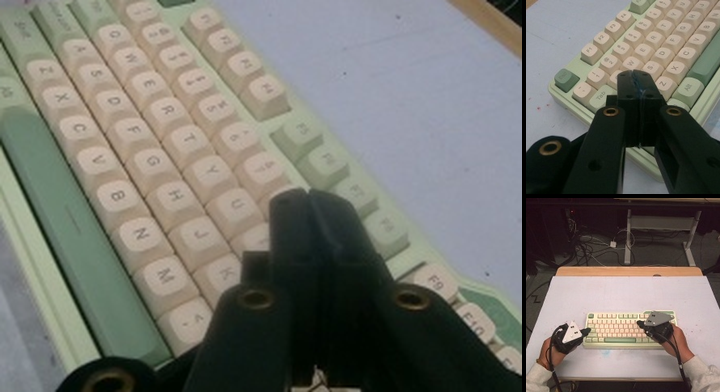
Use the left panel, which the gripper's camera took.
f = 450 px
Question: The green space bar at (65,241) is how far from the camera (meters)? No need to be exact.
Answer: The depth is 0.16 meters.

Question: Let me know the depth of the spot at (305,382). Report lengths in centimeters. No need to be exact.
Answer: Roughly 8 centimeters.

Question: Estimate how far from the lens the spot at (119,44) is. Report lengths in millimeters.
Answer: Close to 221 millimeters.

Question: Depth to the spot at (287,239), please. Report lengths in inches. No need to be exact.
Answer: Around 4 inches.

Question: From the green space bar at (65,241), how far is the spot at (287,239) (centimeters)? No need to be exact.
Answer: Roughly 10 centimeters in a straight line.

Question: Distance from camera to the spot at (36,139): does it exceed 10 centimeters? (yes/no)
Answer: yes

